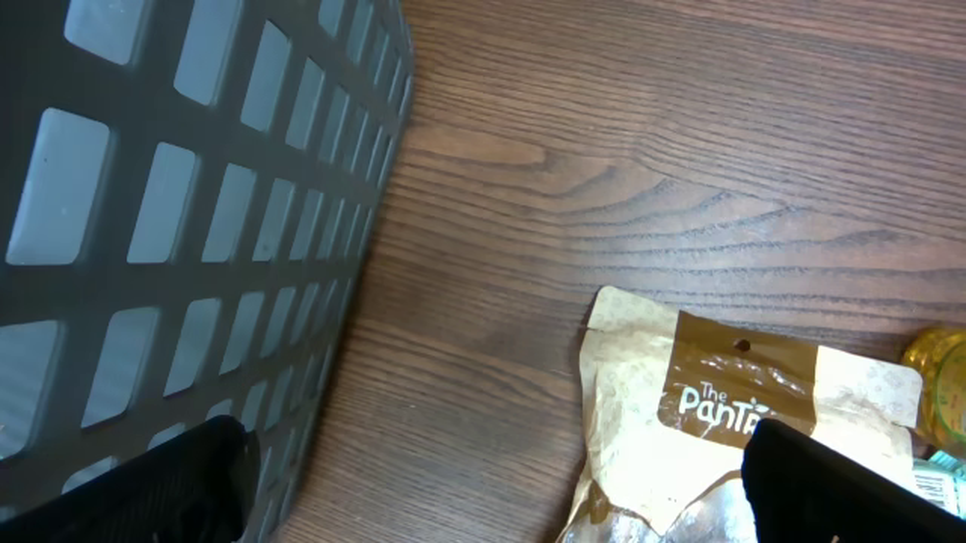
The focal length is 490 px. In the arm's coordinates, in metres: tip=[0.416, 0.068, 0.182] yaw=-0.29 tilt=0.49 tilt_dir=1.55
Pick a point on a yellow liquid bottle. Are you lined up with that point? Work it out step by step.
Yellow liquid bottle: pixel (933, 355)
Where the gripper would land: (529, 338)
Gap right in the image ≈ 0.193 m
Gap up in the image ≈ -0.001 m
Image right, in the arm's axes = (cos(yaw), sin(yaw)) = (cos(-0.29), sin(-0.29)) = (0.958, -0.286)
Image up, in the arm's axes = (-sin(yaw), cos(yaw)) = (0.286, 0.958)
Move = gap right × image right + gap up × image up = 0.193 × (0.958, -0.286) + (-0.001) × (0.286, 0.958) = (0.185, -0.056) m
Goal = tip + move = (0.416, 0.068) + (0.185, -0.056) = (0.601, 0.012) m
Distance to move = √(0.185² + (-0.056)²) = 0.193 m
Lined up (within 0.02 m)? 0.193 ≥ 0.02, so no
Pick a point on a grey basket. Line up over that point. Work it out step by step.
Grey basket: pixel (206, 113)
Where the gripper would land: (529, 338)
Gap right in the image ≈ -0.067 m
Gap up in the image ≈ 0.071 m
Image right, in the arm's axes = (cos(yaw), sin(yaw)) = (cos(-0.29), sin(-0.29)) = (0.958, -0.286)
Image up, in the arm's axes = (-sin(yaw), cos(yaw)) = (0.286, 0.958)
Move = gap right × image right + gap up × image up = -0.067 × (0.958, -0.286) + 0.071 × (0.286, 0.958) = (-0.044, 0.087) m
Goal = tip + move = (0.416, 0.068) + (-0.044, 0.087) = (0.372, 0.155) m
Distance to move = √((-0.044)² + 0.087²) = 0.097 m
Lined up to begin with (within 0.02 m)? 0.097 ≥ 0.02, so no
